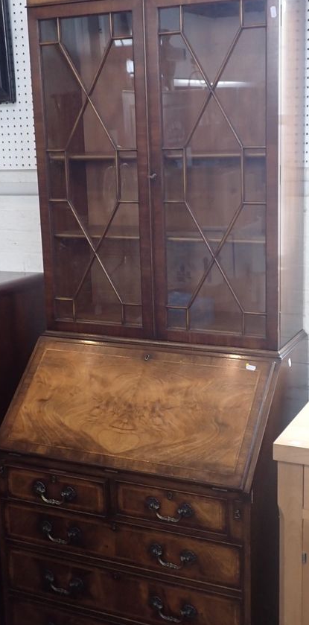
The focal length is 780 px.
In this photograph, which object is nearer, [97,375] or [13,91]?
[97,375]

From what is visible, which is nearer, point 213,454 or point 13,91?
point 213,454

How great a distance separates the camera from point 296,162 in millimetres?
2362

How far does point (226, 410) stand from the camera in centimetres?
221

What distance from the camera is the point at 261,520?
218cm

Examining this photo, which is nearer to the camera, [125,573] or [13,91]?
[125,573]

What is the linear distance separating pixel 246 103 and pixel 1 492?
1.41 m

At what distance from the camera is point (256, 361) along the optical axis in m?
2.26

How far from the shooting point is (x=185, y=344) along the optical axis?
2388 mm

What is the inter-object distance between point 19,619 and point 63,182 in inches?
55.9

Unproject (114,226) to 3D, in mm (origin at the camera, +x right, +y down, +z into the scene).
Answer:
(-126, -270, 2454)

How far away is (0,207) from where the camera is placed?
3.08 meters

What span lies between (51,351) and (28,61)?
1108 millimetres

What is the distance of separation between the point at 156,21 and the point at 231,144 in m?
0.41

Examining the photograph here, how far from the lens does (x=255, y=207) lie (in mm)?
2238

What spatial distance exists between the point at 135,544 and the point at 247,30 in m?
1.48

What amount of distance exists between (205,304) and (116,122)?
61 centimetres

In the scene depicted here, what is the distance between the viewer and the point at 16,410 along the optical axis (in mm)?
2485

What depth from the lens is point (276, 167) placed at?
2.16 meters

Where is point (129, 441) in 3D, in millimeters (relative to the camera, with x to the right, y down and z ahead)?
(-73, 372, 2271)

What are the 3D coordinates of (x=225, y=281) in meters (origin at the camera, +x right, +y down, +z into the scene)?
(0.21, -0.09, 2.32)
